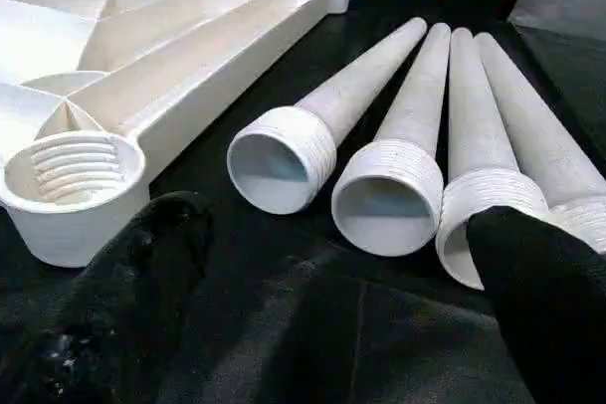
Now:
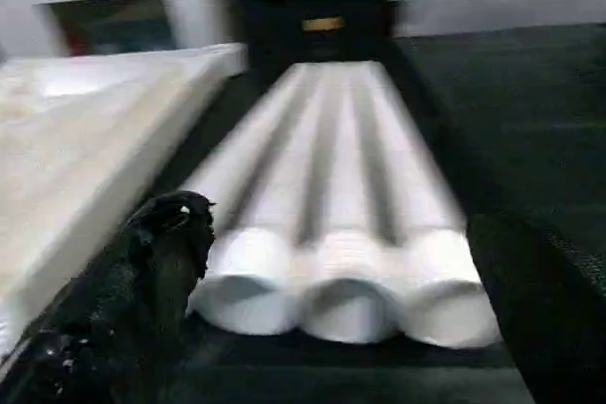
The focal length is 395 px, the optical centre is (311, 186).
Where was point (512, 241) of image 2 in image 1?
on the gripper
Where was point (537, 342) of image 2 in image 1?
on the gripper
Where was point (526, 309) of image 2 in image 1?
on the gripper
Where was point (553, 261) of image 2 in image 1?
on the gripper
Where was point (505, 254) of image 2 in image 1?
on the gripper
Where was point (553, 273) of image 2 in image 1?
on the gripper
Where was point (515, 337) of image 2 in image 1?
on the gripper
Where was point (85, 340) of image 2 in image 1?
on the gripper
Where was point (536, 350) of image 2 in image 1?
on the gripper
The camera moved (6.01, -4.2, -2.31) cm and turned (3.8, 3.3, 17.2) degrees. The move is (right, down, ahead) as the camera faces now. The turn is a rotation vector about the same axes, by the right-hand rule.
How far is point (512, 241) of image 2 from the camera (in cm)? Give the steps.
In image 1: it moves with the camera, so can't triangulate
Depth ≈ 8.2 cm
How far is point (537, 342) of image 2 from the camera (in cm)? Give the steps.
In image 1: it moves with the camera, so can't triangulate
Depth ≈ 7.4 cm
